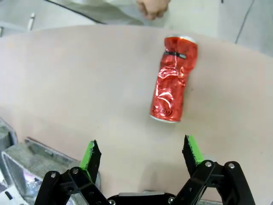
What's the grasp width for the red can at [173, 85]? In cm, please. Use a full sentence.
Answer: The real-world width of the red can at [173, 85] is close to 4.4 cm.
